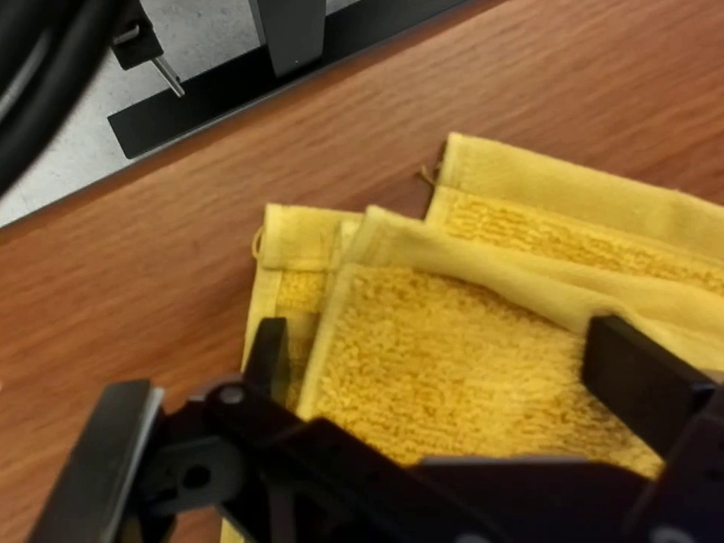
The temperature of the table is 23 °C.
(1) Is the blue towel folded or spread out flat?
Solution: The towel is yellow, not blue, and it is folded over itself.
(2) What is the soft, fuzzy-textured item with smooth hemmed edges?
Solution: A towel
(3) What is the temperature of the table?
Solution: 23 °C
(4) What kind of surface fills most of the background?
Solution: It is a brown tabletop with a wood-grain look.
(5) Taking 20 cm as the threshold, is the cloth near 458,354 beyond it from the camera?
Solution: No
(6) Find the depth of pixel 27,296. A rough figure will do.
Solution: About 15 cm
